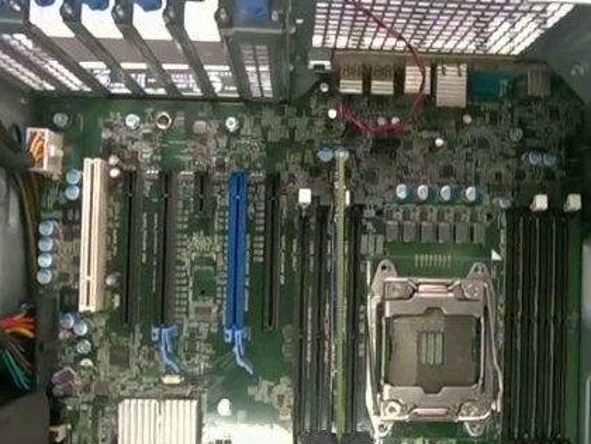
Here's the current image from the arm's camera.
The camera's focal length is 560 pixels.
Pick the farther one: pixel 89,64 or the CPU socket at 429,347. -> the CPU socket at 429,347
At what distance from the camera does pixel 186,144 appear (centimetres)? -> ~33.3 cm
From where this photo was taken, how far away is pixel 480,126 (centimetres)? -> ~33.5 cm
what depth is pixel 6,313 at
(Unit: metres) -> ~0.304 m
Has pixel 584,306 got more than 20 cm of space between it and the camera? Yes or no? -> yes
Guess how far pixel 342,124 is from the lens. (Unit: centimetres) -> ~33.4 cm
